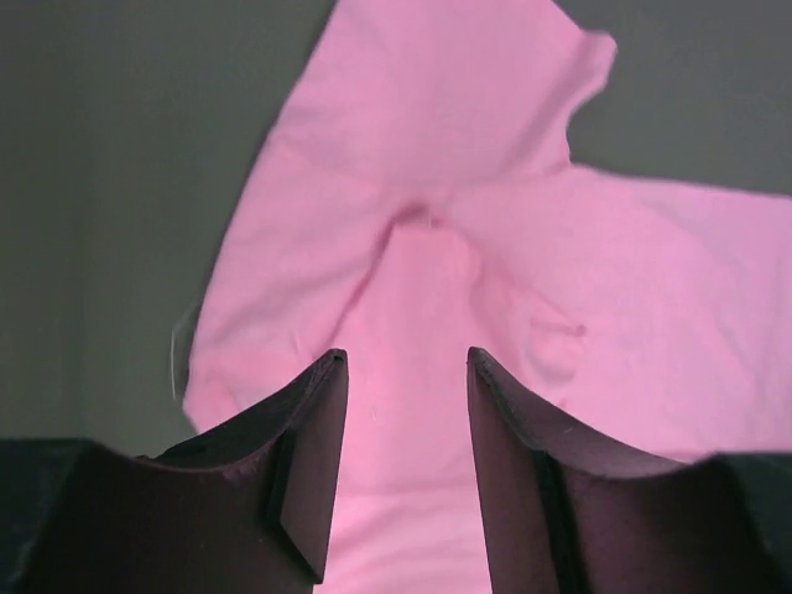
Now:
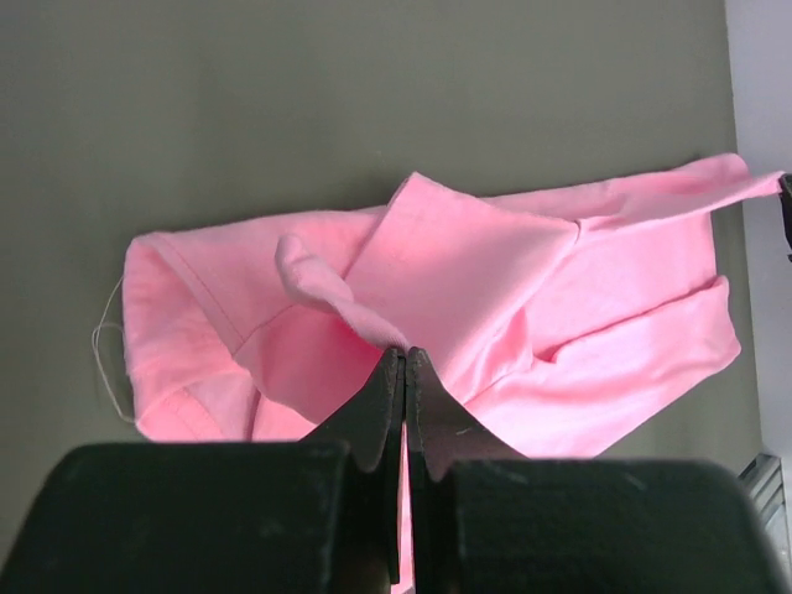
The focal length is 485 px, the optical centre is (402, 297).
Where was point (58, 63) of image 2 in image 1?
[221, 126]
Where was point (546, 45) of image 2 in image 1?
[684, 164]
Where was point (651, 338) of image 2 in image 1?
hidden
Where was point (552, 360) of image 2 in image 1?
hidden
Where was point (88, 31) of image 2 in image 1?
[249, 104]
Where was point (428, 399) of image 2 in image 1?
on the gripper
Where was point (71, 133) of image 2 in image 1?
[213, 178]
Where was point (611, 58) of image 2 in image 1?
[767, 188]
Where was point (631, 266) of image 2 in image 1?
[719, 408]
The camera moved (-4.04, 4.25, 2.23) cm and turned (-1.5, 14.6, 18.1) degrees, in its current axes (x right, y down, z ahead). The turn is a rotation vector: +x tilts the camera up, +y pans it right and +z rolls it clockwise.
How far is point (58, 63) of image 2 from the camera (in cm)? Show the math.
Same point in image 1: (221, 126)
Lens distortion: small
Without the rotation = (221, 126) rotated by (1.5, -14.6, -18.1) degrees = (3, 181)
Shift in y = 181 − 63 = 118 px
Pixels from centre = 181 − 297 = -116 px
Depth = (focal length × move down − pixels from centre × move ahead) ÷ shift = (485 × 4.25 − (-116) × 2.23) ÷ 118 = (2061.25 − (-258.68)) ÷ 118 = 2319.93 ÷ 118 = 19.7 cm
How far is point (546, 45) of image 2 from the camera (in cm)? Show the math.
Same point in image 1: (684, 164)
Lens distortion: small
Without the rotation = (684, 164) rotated by (1.5, -14.6, -18.1) degrees = (490, 107)
Shift in y = 107 − 45 = 62 px
Pixels from centre = 107 − 297 = -190 px
Depth = (focal length × move down − pixels from centre × move ahead) ÷ shift = (485 × 4.25 − (-190) × 2.23) ÷ 62 = (2061.25 − (-423.7)) ÷ 62 = 2484.95 ÷ 62 = 40.1 cm
